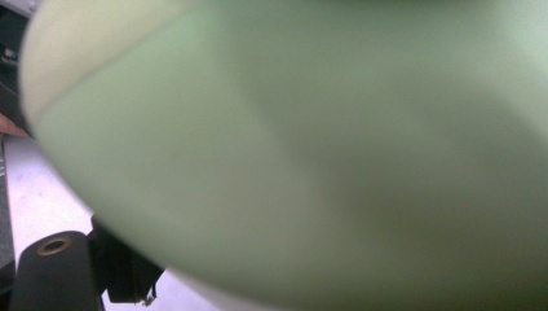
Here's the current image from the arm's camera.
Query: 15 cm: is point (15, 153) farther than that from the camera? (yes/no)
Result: yes
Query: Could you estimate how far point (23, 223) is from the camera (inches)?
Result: Approximately 8.8 in.
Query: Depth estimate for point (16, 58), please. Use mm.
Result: It's 219 mm away.
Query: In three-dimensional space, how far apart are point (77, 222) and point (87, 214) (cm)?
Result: Just about 0.8 cm.
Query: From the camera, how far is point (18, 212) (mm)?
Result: Its depth is about 229 mm.
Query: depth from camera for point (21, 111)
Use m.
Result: Around 0.216 m.
